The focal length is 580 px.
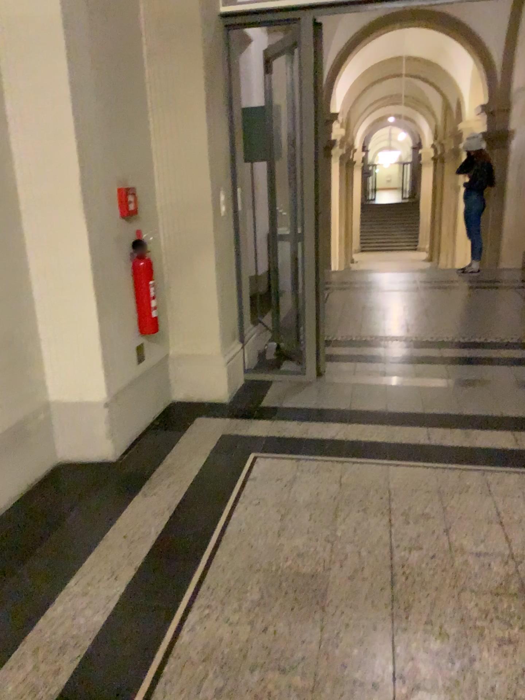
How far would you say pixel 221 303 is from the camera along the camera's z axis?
343 cm

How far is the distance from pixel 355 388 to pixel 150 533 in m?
1.81

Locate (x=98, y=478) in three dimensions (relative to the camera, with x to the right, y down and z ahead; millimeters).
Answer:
(-727, 608, 2578)

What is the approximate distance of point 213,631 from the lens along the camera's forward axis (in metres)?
1.66

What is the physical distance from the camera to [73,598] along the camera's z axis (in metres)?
1.81

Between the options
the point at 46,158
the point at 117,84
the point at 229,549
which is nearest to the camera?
the point at 229,549

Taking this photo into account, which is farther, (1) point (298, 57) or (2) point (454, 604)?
(1) point (298, 57)

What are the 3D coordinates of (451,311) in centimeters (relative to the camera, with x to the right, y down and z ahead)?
(160, -26, 488)

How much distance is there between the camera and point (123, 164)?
2.83 m

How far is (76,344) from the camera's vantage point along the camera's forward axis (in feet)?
8.68

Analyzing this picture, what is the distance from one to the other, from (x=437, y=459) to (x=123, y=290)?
1701mm

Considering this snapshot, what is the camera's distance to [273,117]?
14.3 feet

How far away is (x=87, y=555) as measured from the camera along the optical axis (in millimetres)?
2029

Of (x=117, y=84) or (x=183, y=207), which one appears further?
(x=183, y=207)

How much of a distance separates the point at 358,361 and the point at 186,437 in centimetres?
162

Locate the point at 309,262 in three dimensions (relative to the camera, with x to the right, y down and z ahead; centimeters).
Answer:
(31, -52, 375)

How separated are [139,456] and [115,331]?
0.62m

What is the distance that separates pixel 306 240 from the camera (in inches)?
143

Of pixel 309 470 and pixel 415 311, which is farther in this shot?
pixel 415 311

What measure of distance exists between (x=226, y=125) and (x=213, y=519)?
2.26 meters

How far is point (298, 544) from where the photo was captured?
206 cm

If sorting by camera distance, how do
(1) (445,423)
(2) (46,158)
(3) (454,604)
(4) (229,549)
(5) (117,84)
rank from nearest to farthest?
(3) (454,604) < (4) (229,549) < (2) (46,158) < (5) (117,84) < (1) (445,423)

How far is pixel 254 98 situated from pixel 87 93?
1991 millimetres
